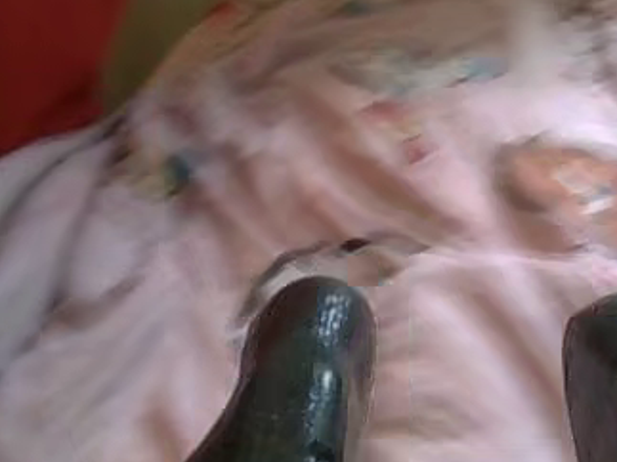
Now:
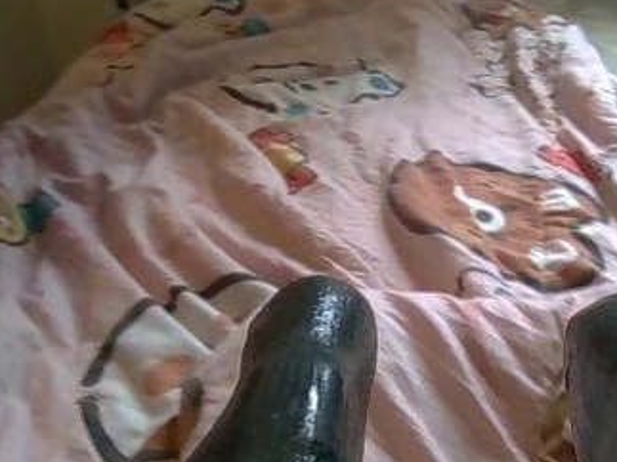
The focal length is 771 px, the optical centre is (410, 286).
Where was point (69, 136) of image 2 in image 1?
[198, 106]
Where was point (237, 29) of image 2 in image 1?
[339, 11]
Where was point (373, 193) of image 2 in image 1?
[479, 172]
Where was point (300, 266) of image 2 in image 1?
[417, 235]
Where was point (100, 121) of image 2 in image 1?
[223, 93]
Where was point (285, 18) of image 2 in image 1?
[384, 2]
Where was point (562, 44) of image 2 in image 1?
out of view
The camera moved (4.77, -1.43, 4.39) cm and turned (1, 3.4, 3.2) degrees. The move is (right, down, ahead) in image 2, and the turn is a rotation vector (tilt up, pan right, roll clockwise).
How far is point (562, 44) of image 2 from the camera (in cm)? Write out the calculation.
Match in image 1: out of view, so can't triangulate
Depth ~ 92.7 cm
